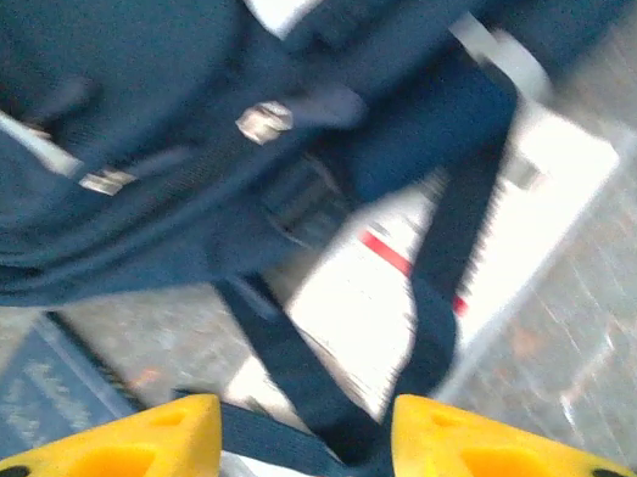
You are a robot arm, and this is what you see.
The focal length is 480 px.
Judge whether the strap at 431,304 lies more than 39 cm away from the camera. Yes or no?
no
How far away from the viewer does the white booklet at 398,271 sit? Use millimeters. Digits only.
216
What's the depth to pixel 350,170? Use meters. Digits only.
0.184
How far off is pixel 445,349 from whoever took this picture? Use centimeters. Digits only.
19.9
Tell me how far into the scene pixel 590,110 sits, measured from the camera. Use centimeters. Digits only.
20.8
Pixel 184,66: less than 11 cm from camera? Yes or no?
no
